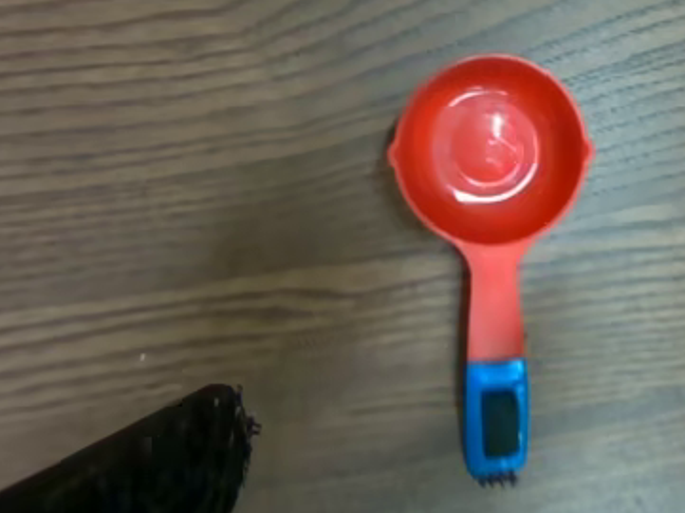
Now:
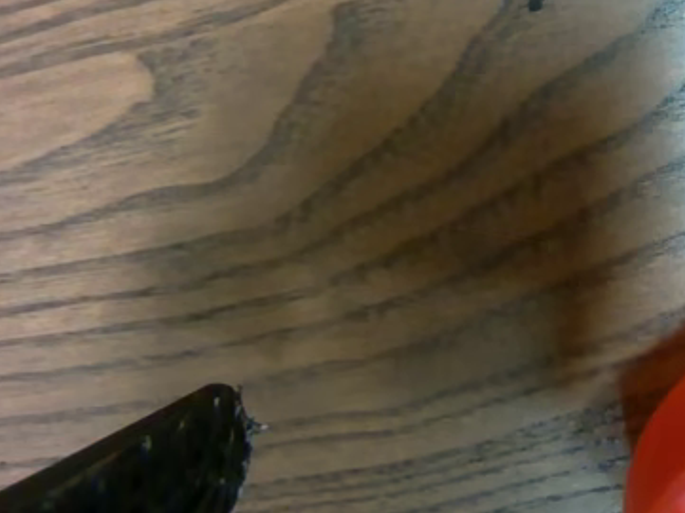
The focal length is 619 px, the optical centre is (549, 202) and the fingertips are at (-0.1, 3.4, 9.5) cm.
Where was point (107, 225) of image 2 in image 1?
[144, 26]
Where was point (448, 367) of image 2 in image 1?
[324, 105]
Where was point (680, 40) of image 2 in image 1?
out of view
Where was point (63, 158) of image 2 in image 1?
out of view
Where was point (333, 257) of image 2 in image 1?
[270, 49]
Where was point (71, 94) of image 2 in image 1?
out of view
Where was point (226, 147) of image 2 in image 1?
out of view
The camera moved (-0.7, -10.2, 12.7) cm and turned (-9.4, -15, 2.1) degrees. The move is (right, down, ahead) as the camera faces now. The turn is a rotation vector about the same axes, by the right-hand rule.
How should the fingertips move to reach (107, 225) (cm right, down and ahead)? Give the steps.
In image 1: (144, 26)
Lens distortion: small
Without the rotation = (144, 26) rotated by (9.4, 15, -2.1) degrees = (323, -49)
Parallax in y = -49 - 225 = -274 px
Pixels from centre = -49 - 202 = -251 px
Depth = (focal length × move down - pixels from centre × move ahead) / parallax = (619 × (-10.2) - (-251) × 12.7) / (-274) = (-6313.8 - (-3187.7)) / (-274) = -3126.1 / (-274) = 11.4 cm
Right of the camera = (x - centre x) × depth / focal length = (107 - 549) × 11.4 / 619 = -8.1 cm
Down from the camera = (y - centre y) × depth / focal length = (225 - 202) × 11.4 / 619 = 0.4 cm
Offset = (right, down, depth) - fingertips = (-8.1, 0.4, 11.4) - (-0.1, 3.4, 9.5) = (-8.0, -3.0, 1.9) cm
If I closed now, would that point be between the fingertips? no
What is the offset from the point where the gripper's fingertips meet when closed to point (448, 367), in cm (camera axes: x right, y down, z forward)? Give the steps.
In image 1: (324, 105)
Lens distortion: small
Without the rotation = (324, 105) rotated by (9.4, 15, -2.1) degrees = (485, 11)
Parallax in y = 11 - 367 = -356 px
Pixels from centre = 11 - 202 = -191 px
Depth = (focal length × move down - pixels from centre × move ahead) / parallax = (619 × (-10.2) - (-191) × 12.7) / (-356) = (-6313.8 - (-2425.7)) / (-356) = -3888.1 / (-356) = 10.9 cm
Right of the camera = (x - centre x) × depth / focal length = (448 - 549) × 10.9 / 619 = -1.8 cm
Down from the camera = (y - centre y) × depth / focal length = (367 - 202) × 10.9 / 619 = 2.9 cm
Offset = (right, down, depth) - fingertips = (-1.8, 2.9, 10.9) - (-0.1, 3.4, 9.5) = (-1.7, -0.5, 1.4) cm
If I closed now, would that point be between the fingertips? maybe
